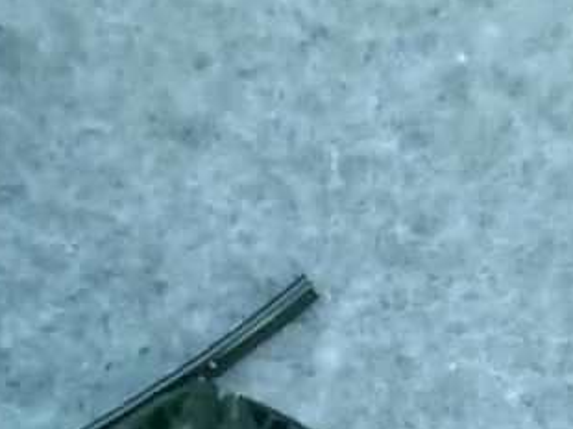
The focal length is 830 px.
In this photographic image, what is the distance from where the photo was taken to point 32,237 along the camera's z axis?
0.14 meters

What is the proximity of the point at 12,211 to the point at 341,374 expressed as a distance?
0.06 meters

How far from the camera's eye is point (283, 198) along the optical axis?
0.451ft

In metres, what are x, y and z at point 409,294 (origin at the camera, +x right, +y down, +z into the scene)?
(0.020, 0.013, 0.134)

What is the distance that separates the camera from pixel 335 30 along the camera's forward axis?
0.14 metres

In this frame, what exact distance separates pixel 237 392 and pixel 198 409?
0.68 inches

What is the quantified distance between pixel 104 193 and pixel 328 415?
5.2 centimetres

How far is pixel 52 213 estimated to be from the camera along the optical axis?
13.9 cm

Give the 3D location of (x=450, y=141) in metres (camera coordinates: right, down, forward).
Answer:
(0.027, -0.012, 0.137)

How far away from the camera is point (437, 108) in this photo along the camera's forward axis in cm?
13.8

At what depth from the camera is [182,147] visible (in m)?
0.14

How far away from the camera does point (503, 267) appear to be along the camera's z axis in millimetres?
134

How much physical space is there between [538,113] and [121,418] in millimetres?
84

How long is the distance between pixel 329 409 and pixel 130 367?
0.03 metres

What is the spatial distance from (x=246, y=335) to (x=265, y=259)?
13 millimetres

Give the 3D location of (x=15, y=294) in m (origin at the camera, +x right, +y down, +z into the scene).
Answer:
(-0.045, 0.013, 0.137)

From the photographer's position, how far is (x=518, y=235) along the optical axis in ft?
0.44

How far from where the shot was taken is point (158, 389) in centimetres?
13.3
